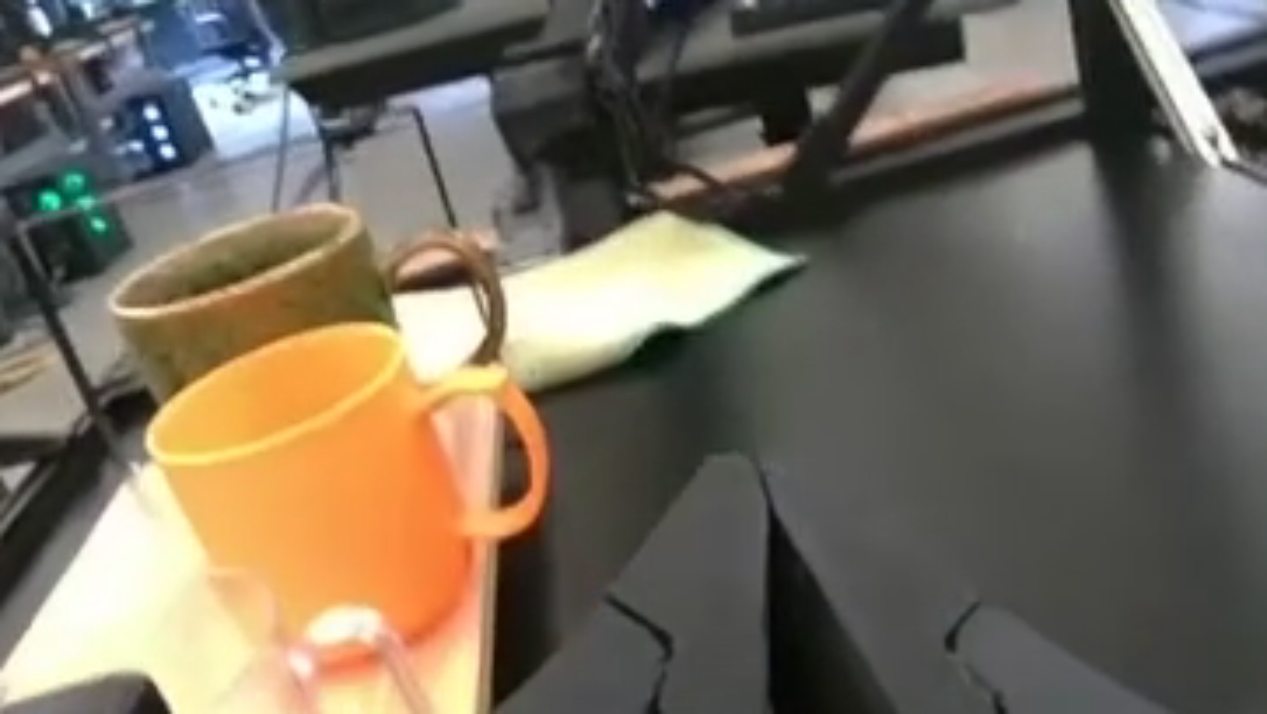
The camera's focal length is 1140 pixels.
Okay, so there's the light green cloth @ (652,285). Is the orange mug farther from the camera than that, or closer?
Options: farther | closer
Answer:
closer
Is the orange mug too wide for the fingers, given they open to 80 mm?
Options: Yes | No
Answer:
Yes
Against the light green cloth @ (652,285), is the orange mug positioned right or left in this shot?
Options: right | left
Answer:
left
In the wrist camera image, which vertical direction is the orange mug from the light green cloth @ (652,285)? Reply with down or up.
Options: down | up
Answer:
down
